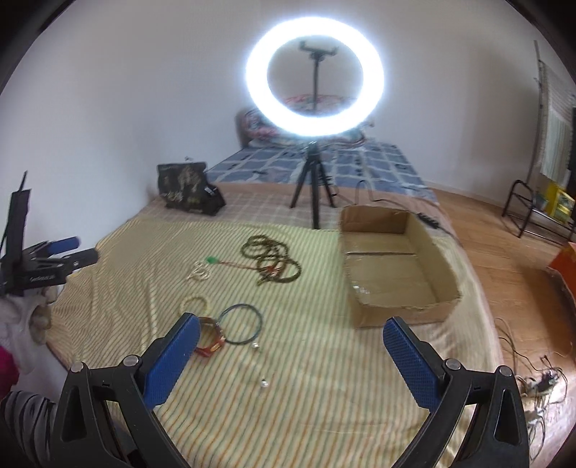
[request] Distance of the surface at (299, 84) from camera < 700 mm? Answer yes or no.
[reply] no
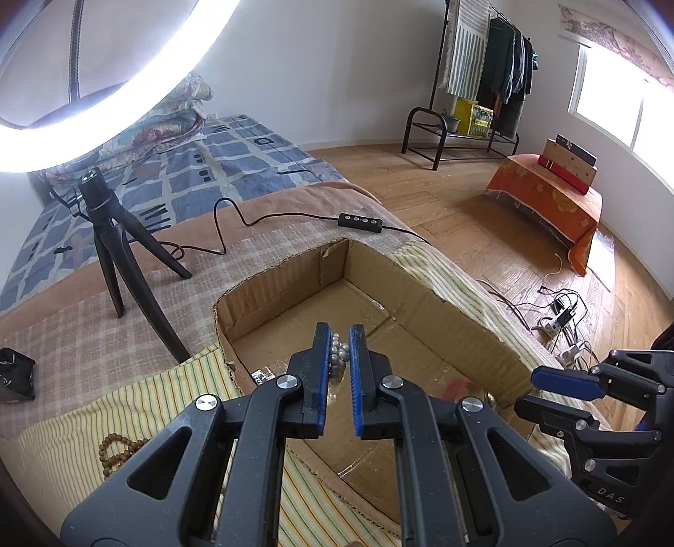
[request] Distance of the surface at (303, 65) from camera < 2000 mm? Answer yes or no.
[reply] yes
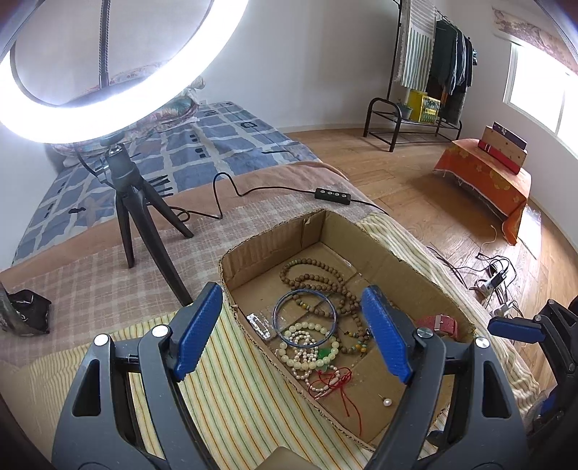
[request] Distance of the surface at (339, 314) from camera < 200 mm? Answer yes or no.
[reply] no
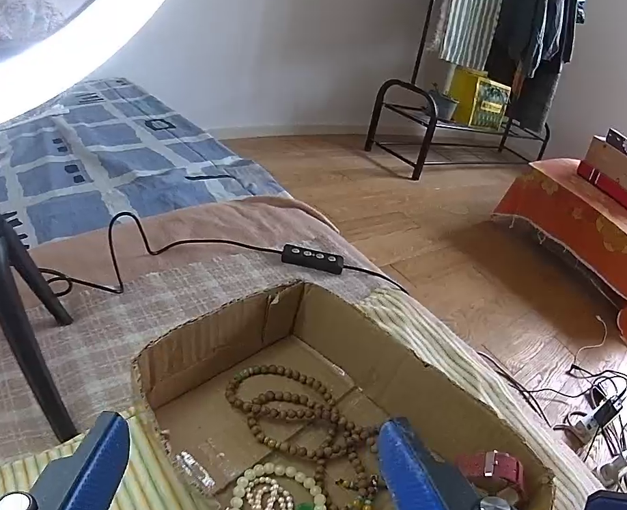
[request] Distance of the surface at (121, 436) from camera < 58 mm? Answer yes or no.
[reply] no
